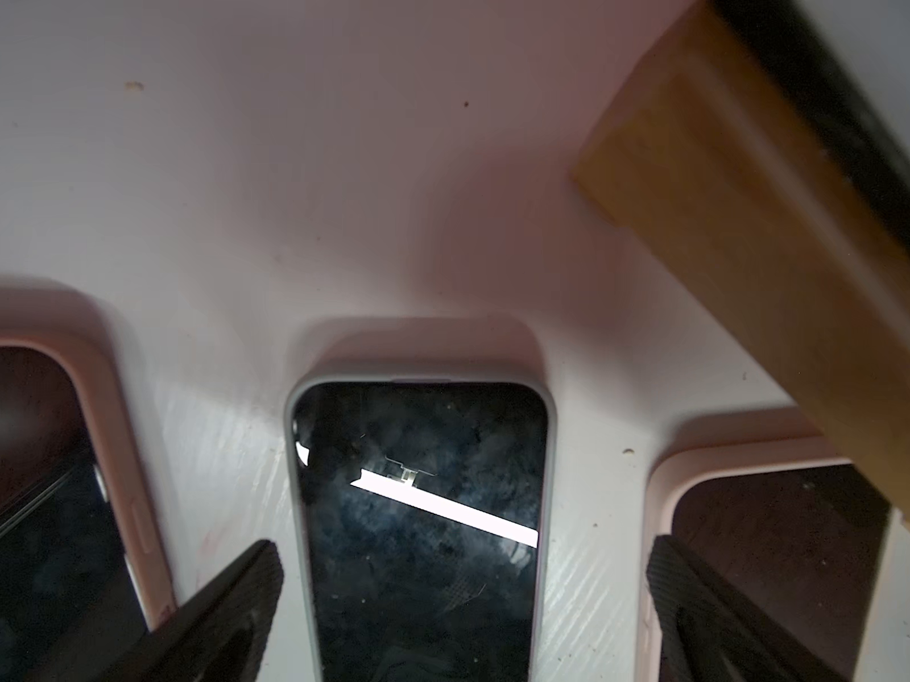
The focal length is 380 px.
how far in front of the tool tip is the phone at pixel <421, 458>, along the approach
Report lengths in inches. 1.0
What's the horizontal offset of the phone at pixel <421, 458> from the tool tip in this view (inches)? left: 0.5
